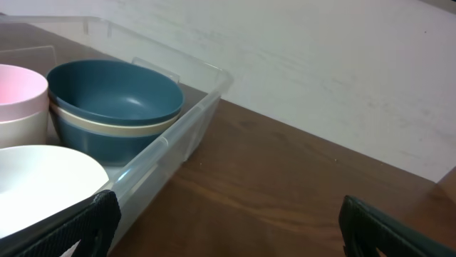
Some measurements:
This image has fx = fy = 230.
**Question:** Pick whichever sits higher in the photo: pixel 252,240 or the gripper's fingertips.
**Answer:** the gripper's fingertips

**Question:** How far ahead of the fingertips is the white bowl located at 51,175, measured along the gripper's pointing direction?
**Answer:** 0.108 meters

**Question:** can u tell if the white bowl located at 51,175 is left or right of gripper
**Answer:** left

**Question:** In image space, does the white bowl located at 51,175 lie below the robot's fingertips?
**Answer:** no

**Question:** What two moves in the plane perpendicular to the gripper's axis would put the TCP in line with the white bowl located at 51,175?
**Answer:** left by 0.168 meters / down by 0.062 meters

